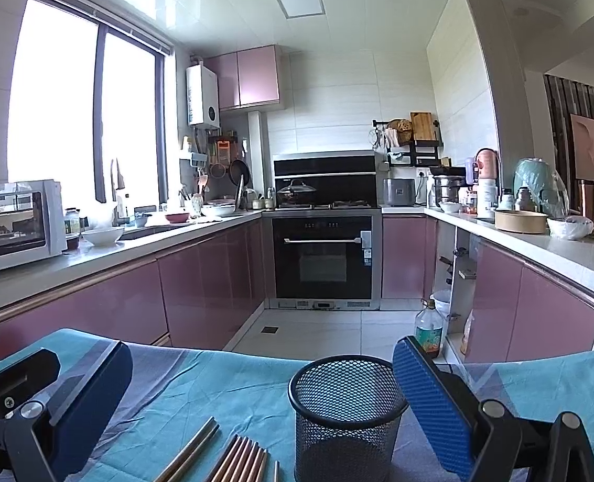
<question>Could you estimate how far the point at (186, 112) is from the camera? Give it in m.</question>
<answer>2.36</answer>
<question>How long would a straight line from the point at (4, 141) to the point at (429, 248) be? Give it in m.</question>
<answer>2.58</answer>
<question>Identify whichever of the point at (465, 36) and the point at (256, 444) lies farther from the camera.</question>
<answer>point at (465, 36)</answer>
<question>which is deeper the point at (4, 141) or the point at (413, 168)</question>
<answer>point at (413, 168)</answer>
